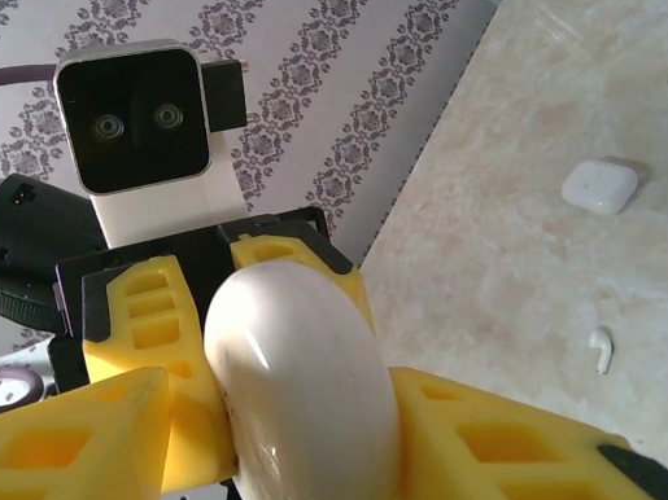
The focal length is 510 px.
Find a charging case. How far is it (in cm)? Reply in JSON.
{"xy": [599, 184], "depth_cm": 43.0}
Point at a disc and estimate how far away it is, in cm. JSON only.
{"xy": [298, 389], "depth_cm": 7.4}
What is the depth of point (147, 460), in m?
0.078
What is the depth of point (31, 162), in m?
0.674
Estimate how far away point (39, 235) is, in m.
0.236
